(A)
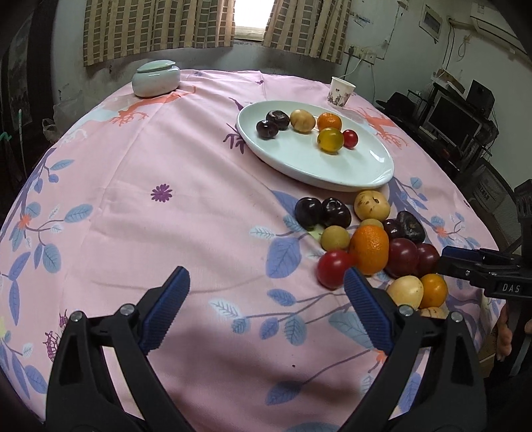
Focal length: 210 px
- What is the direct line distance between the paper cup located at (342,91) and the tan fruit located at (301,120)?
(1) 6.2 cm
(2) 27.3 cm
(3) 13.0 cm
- 2
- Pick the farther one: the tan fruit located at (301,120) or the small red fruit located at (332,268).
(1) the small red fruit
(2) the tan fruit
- 2
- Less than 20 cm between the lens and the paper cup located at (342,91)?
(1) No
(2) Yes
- 1
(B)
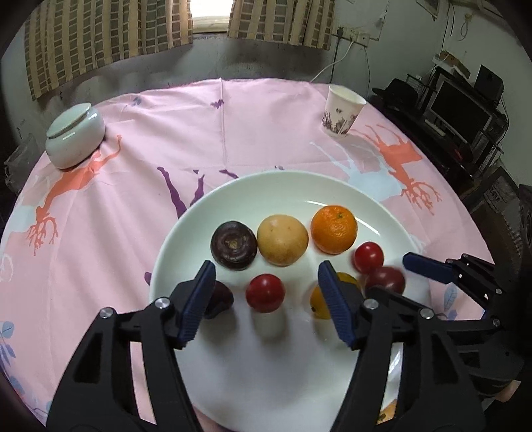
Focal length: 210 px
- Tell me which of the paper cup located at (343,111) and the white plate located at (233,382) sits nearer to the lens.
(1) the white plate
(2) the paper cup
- 1
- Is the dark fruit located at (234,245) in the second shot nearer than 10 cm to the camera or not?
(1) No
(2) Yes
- 1
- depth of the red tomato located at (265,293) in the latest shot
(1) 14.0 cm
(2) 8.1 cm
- 1
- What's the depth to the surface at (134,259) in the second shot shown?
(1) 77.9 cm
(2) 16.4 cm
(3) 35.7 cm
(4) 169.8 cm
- 2
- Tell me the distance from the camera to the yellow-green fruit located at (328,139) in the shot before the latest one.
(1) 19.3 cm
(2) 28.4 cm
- 2
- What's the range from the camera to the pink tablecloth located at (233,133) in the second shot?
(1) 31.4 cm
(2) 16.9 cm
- 1
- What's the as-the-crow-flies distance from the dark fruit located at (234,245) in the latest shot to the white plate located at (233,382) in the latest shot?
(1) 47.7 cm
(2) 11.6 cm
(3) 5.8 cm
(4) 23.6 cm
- 2
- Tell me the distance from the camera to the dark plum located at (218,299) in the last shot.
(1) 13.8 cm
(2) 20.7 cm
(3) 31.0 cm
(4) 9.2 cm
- 1
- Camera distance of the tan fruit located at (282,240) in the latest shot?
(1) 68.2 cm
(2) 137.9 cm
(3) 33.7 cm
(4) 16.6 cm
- 4
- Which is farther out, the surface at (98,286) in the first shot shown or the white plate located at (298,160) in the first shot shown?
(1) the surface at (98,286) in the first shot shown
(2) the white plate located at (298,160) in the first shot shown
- 2
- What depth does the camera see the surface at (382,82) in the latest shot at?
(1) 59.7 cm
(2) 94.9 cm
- 2
